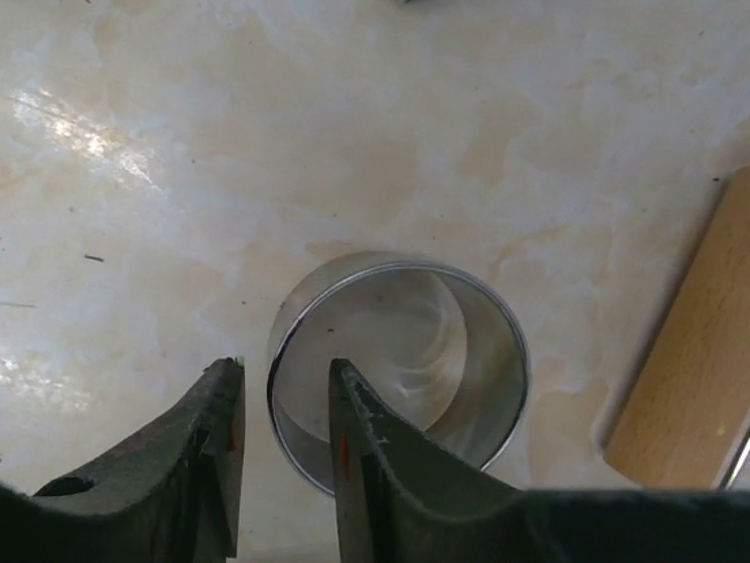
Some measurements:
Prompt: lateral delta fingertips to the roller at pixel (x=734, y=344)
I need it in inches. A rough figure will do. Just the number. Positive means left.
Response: -5

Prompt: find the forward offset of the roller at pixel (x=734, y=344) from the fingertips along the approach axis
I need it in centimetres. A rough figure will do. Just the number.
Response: 2

